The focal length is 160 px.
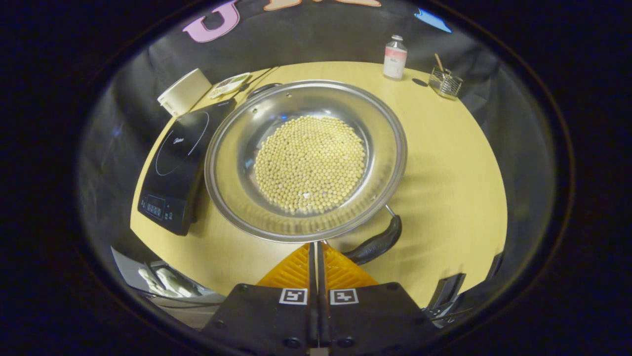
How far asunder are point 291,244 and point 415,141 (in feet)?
0.955

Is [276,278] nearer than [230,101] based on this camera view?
Yes

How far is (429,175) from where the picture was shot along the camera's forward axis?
218 mm

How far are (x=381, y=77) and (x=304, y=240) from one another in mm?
512

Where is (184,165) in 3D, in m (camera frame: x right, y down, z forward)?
(-0.243, -0.033, 0.216)

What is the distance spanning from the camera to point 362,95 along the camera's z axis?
0.191 meters

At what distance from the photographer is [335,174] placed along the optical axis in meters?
0.210

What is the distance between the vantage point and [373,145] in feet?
0.663

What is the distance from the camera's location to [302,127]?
9.41 inches

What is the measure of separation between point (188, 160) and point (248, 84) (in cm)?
31.9

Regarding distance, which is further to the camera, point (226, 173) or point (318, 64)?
point (318, 64)

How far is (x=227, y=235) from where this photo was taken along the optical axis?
213 millimetres

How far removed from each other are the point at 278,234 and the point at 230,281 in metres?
0.163

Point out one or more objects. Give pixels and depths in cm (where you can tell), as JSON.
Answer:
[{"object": "small bottle", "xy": [395, 57]}, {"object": "glass holder", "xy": [445, 83]}, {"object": "black induction cooktop", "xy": [180, 163]}, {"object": "white toaster", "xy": [184, 91]}, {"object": "table", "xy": [444, 163], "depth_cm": 22.1}, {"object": "divided snack dish", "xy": [228, 85], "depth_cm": 40.1}]

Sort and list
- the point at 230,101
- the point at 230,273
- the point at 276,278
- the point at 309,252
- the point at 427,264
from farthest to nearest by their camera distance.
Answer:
the point at 230,101
the point at 230,273
the point at 427,264
the point at 309,252
the point at 276,278

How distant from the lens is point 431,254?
6.52 inches

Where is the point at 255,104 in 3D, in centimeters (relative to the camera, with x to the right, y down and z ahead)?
(-9.9, -14.2, 21.6)

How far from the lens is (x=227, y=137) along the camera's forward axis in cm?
20.5
